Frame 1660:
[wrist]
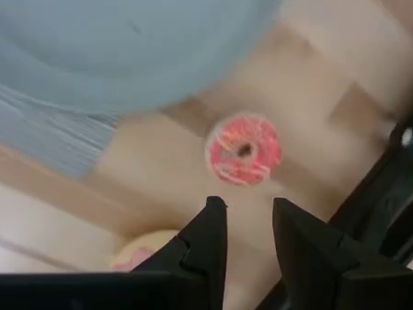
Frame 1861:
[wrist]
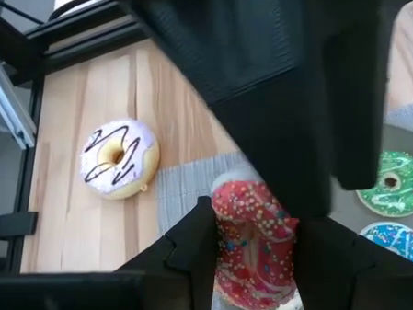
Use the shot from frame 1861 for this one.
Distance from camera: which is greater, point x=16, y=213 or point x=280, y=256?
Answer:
point x=16, y=213
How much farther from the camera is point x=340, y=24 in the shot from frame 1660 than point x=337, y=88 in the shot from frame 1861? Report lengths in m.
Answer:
0.090 meters
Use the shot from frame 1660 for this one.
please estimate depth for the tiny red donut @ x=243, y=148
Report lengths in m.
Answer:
0.188 meters
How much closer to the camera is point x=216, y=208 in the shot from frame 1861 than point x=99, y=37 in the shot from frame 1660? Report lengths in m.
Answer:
0.076 meters
